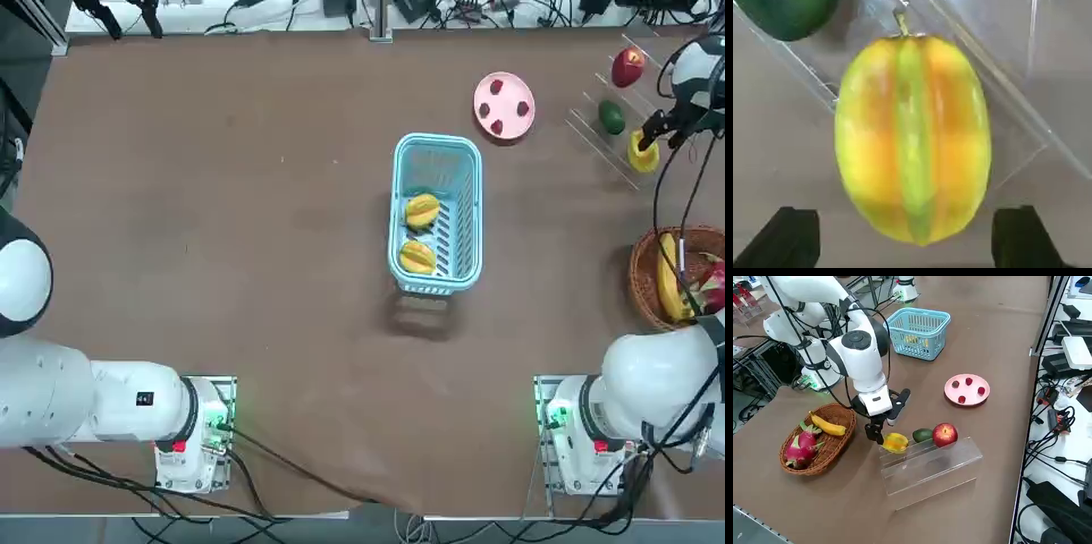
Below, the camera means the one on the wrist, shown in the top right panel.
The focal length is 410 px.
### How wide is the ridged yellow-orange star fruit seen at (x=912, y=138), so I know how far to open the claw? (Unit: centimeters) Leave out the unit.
7.2

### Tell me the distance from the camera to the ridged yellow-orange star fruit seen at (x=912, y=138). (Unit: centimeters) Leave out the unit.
17.0

